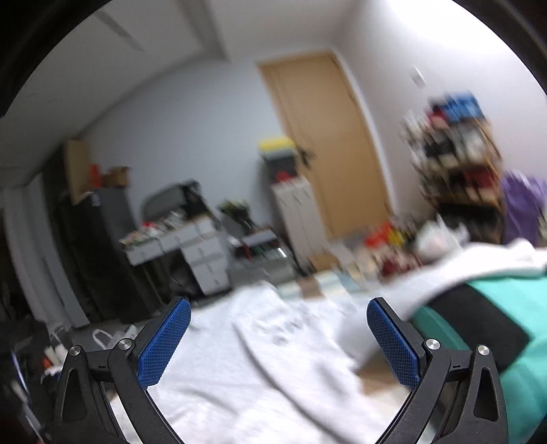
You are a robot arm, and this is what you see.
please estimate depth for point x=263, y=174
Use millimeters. 1910 mm
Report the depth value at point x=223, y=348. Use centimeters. 44 cm
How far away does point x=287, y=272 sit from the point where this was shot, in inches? 55 in
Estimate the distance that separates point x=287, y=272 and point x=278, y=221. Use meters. 0.73 m
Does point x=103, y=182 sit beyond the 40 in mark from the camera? yes
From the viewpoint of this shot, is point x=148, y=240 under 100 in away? yes
